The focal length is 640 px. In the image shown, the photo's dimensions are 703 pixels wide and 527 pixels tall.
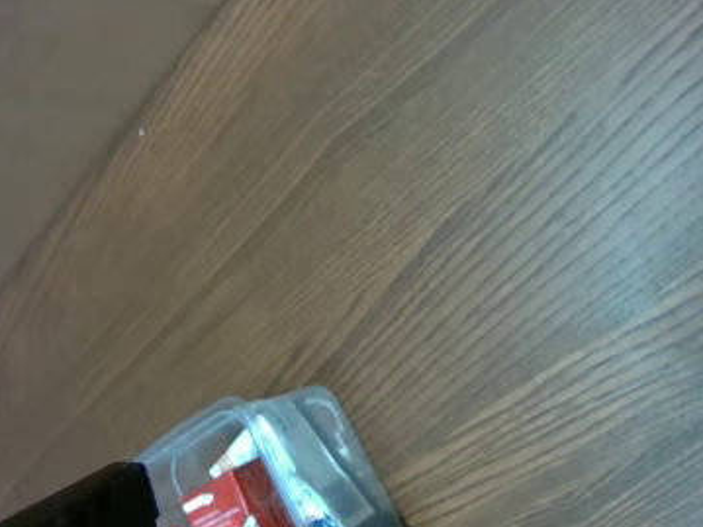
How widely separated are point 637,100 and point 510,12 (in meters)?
0.10

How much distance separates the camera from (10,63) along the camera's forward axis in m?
0.49

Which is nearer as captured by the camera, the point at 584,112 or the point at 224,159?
the point at 584,112

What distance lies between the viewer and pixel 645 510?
36.5 centimetres

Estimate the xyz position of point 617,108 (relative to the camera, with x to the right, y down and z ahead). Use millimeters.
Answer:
(158, -92, 359)

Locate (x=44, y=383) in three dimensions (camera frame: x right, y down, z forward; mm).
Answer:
(-303, 120, 686)

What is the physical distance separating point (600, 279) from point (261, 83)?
297mm

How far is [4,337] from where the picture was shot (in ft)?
2.35

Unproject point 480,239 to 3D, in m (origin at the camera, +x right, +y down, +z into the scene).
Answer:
(0.086, -0.016, 0.414)

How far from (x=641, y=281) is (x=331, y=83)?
0.26 m

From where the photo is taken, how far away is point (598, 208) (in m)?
0.37

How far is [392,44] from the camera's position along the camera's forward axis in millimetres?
440

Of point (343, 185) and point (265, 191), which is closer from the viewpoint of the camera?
point (343, 185)

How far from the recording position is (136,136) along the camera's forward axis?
1.923 feet

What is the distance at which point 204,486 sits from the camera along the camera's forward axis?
46.1 centimetres

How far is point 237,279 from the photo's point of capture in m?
0.53

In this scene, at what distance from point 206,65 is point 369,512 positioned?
14.51 inches

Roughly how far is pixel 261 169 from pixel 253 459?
217 millimetres

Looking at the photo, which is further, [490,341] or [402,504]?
[402,504]

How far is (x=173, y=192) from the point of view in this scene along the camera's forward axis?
566 millimetres

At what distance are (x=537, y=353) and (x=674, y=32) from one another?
20.9cm

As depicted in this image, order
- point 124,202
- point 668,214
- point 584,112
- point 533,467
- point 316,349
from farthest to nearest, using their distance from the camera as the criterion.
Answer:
point 124,202 → point 316,349 → point 533,467 → point 584,112 → point 668,214

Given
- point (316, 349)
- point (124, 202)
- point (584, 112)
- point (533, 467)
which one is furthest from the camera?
point (124, 202)
